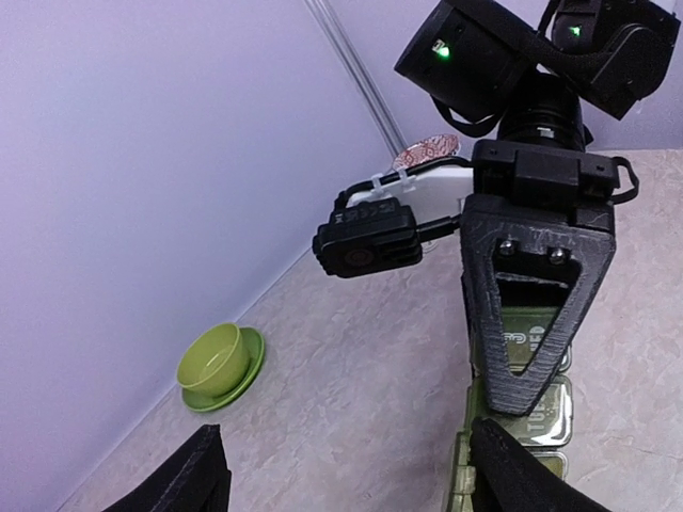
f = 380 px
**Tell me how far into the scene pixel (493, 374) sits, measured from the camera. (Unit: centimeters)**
12.1 cm

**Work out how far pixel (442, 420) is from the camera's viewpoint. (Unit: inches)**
11.5 in

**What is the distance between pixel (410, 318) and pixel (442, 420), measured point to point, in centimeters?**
14.2 cm

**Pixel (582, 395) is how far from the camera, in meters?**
0.236 m

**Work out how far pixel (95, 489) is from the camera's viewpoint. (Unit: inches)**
16.5 in

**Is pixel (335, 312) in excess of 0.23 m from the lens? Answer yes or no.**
yes

